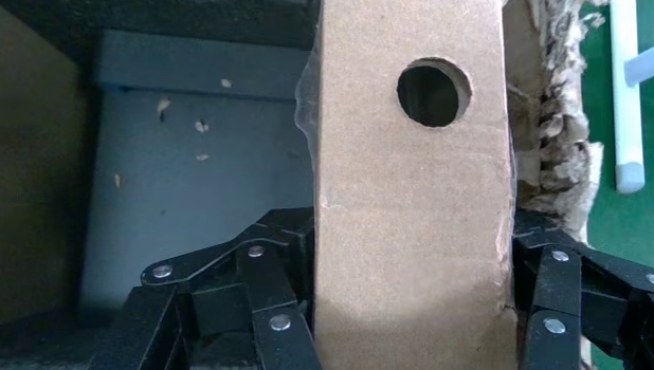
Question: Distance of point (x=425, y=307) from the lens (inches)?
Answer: 4.5

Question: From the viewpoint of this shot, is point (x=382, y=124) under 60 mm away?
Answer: No

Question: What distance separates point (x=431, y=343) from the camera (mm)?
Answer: 115

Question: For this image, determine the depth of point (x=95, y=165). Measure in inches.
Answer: 15.2

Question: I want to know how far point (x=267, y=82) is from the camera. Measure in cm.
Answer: 37.9

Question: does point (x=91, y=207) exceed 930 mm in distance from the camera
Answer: No

